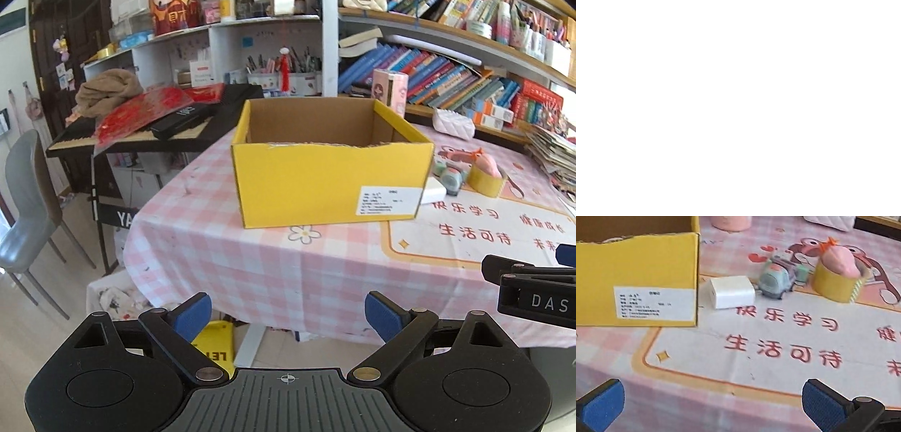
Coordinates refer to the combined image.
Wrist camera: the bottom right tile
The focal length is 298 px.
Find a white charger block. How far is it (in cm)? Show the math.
Position in the image: (730, 292)
Edges: (729, 276), (731, 307)
Size in the image = sqrt((731 - 729)^2 + (307 - 276)^2) = 31 px
Physical size: about 4.1 cm
Depth = focal length * physical size / size in the image = 298 * 4.1 / 31 = 39.4 cm
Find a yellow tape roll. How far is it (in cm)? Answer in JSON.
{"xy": [837, 282], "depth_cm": 38.8}
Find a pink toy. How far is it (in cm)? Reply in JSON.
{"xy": [841, 258], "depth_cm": 39.2}
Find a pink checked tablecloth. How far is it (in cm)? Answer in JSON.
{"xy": [762, 365], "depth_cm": 30.3}
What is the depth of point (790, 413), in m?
0.26
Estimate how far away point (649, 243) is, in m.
0.28
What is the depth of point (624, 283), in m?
0.30
